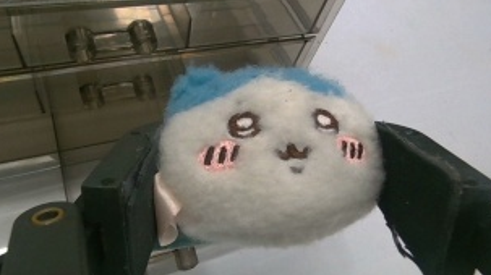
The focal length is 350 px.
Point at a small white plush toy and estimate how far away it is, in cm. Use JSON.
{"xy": [269, 177], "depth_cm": 7.2}
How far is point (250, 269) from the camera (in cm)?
19.5
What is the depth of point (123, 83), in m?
0.17
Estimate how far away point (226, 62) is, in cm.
19.2
